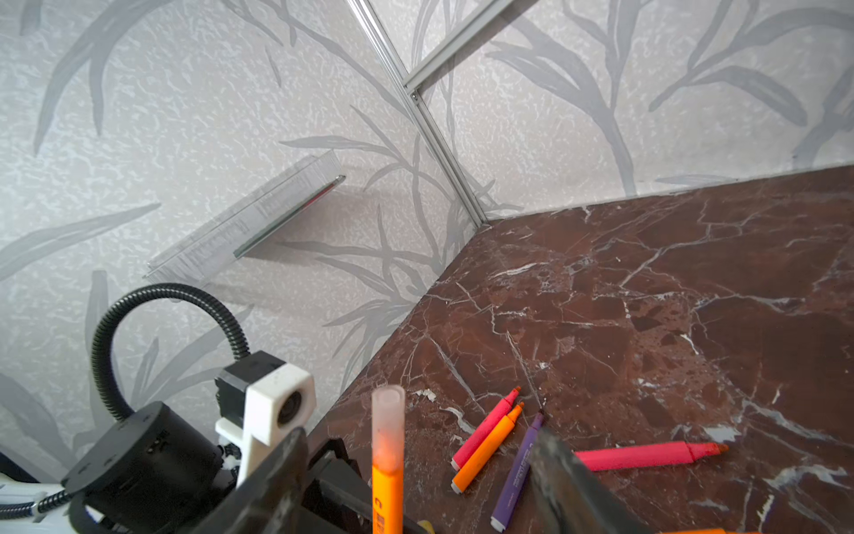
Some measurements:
First claim: the translucent pinkish pen cap near (x=389, y=395) is not nearer the camera than the purple pen near (x=502, y=512). Second claim: the purple pen near (x=502, y=512) is not nearer the camera than the translucent pinkish pen cap near (x=389, y=395). Which is mistaken, the first claim or the second claim? Return JSON.
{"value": "the first claim"}

If a function returns true when its first argument is nearer the camera, does `check(the translucent pinkish pen cap near (x=389, y=395), the orange pen near (x=505, y=425))` return true? Return JSON.
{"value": "yes"}

Compared with the translucent pinkish pen cap near (x=389, y=395), does the purple pen near (x=502, y=512) have more room between it and the photo's bottom edge? Return JSON.
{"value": "no"}

